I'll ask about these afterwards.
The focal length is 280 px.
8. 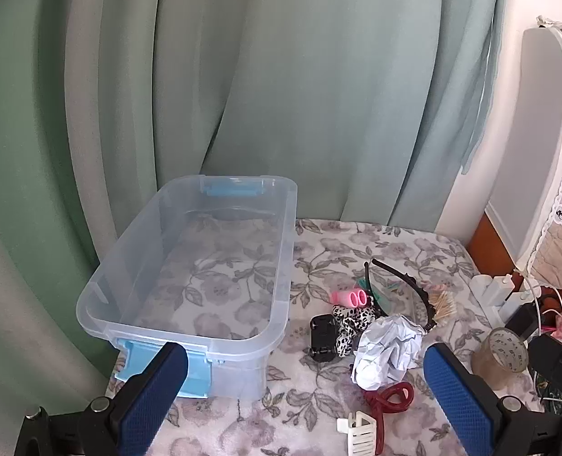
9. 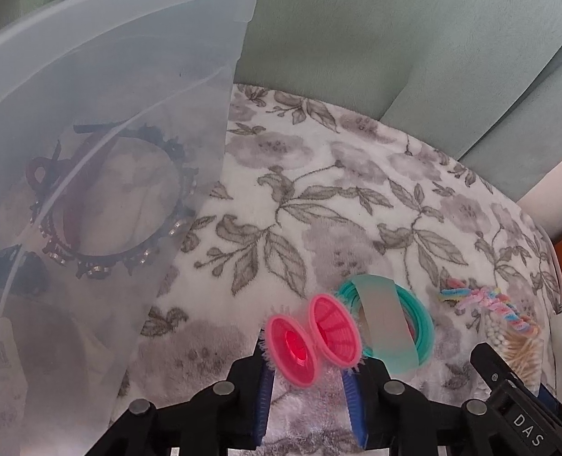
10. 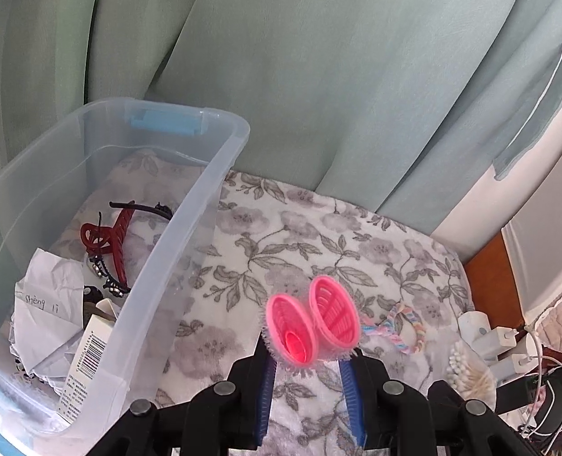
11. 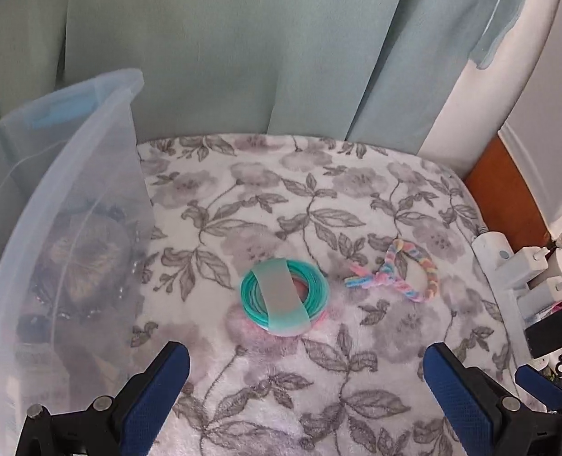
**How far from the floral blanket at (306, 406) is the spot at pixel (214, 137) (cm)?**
34.0

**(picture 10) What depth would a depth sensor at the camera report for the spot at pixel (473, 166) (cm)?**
35.1

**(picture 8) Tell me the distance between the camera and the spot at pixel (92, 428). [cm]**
4.8

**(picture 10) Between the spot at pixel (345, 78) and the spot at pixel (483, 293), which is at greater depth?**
spot at pixel (483, 293)

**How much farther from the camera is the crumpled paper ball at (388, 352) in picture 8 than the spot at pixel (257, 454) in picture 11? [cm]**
11.6

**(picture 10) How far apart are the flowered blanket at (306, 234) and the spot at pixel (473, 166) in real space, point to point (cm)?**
28.7

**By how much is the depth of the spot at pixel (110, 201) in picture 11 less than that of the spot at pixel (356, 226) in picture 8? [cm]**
42.5

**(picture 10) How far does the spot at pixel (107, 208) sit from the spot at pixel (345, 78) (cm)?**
36.8

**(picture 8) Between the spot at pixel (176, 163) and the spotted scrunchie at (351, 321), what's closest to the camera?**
spotted scrunchie at (351, 321)

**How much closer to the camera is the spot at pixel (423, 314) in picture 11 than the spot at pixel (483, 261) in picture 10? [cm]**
17.3

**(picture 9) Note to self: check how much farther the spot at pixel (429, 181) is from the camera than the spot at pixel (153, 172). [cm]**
15.7

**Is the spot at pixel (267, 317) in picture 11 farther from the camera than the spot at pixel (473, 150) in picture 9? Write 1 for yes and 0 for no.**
0

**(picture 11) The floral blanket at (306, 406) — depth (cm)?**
18.2

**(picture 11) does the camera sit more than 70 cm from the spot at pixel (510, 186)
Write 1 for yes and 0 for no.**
0

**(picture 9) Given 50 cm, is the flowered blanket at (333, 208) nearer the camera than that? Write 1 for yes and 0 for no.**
1

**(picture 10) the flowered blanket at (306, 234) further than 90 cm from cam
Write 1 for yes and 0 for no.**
0

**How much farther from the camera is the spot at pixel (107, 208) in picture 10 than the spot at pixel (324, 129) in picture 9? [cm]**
6.7

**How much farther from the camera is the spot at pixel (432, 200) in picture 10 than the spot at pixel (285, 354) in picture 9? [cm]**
33.1

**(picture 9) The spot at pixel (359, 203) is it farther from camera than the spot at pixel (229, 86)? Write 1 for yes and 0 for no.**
1

